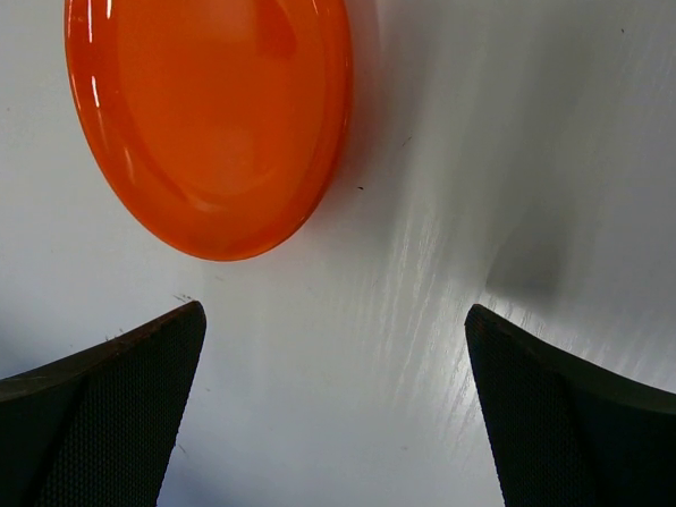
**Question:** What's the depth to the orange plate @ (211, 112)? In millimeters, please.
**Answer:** 188

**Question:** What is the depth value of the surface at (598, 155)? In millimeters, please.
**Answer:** 128

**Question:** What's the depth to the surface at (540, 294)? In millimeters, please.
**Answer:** 148

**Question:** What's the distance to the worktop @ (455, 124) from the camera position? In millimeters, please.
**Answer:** 146

